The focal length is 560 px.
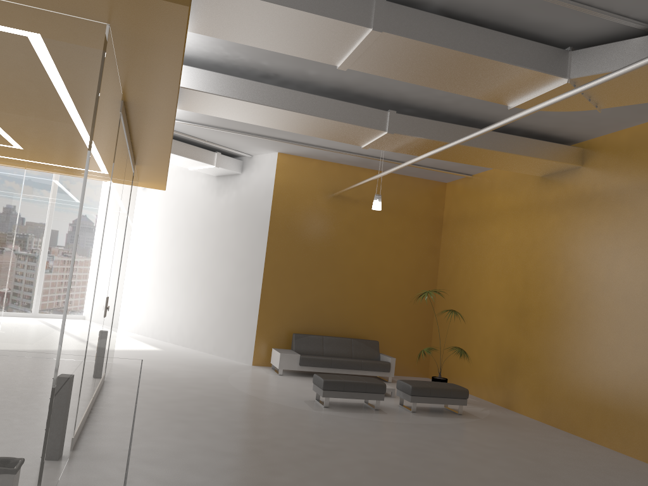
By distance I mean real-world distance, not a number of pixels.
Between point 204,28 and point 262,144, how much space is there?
5939 millimetres

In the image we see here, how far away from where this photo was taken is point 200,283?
1320 centimetres

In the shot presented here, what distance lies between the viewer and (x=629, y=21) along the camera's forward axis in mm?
5176

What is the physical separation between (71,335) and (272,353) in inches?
299

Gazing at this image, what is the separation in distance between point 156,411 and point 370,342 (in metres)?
5.90

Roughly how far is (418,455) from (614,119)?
5.28 metres

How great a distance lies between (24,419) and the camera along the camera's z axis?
3451mm

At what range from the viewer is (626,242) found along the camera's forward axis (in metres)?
7.83

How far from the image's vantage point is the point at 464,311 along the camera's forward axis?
38.0 feet

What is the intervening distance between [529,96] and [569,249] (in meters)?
3.52

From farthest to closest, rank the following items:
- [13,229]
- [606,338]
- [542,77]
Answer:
[606,338], [542,77], [13,229]

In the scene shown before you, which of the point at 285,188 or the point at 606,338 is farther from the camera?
the point at 285,188

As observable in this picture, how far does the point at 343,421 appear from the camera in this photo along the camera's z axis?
746 cm

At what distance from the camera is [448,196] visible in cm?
1289

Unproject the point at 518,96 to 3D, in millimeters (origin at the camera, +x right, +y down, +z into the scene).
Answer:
(2192, -1650, 6321)

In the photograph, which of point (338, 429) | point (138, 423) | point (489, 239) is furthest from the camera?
point (489, 239)

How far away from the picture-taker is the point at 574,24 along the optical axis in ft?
17.7

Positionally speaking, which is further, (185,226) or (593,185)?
(185,226)

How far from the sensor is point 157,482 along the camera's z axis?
4.56 m

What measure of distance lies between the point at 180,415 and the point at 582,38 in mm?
6126

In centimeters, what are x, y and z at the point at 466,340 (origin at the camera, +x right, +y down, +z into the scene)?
(290, 197, 1139)

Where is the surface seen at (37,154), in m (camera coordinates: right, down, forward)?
(-1.81, -0.56, 3.55)

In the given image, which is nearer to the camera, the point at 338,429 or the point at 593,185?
the point at 338,429
